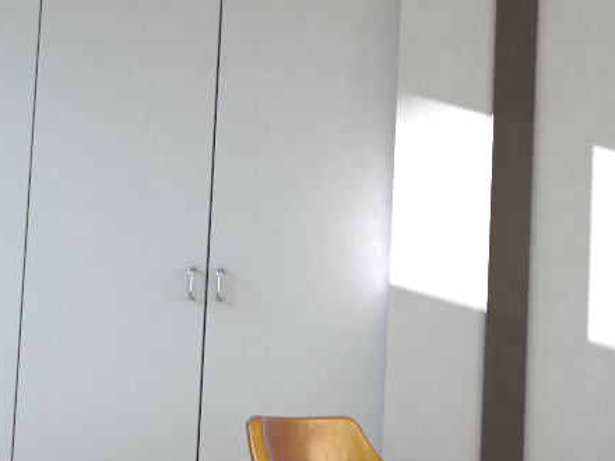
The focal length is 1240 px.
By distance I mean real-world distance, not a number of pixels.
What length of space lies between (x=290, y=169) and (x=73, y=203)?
770 mm

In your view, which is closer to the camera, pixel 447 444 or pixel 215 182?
pixel 447 444

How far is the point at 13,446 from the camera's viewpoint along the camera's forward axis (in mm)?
4400

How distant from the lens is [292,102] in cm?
443

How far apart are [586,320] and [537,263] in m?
0.25

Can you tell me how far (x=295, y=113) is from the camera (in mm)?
4419

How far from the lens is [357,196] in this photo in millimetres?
4358

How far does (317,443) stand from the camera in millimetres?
3805

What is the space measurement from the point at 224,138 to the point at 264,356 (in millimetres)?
781

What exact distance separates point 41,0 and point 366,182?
134 centimetres

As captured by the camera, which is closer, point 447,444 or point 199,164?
point 447,444

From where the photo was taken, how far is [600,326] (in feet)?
13.3

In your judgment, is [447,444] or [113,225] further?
[113,225]

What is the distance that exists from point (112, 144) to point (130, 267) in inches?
17.3

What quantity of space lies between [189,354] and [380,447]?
74 cm

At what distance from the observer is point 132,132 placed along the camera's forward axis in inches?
176

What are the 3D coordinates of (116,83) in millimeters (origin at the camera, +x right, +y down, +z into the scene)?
(-666, -517, 4508)

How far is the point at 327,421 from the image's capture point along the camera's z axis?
3.84 metres

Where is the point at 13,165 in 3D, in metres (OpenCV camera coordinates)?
(-1.03, -0.22, 4.52)

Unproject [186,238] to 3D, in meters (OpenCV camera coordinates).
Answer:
(-0.42, 0.03, 4.41)

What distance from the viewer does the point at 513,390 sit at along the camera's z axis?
404 centimetres
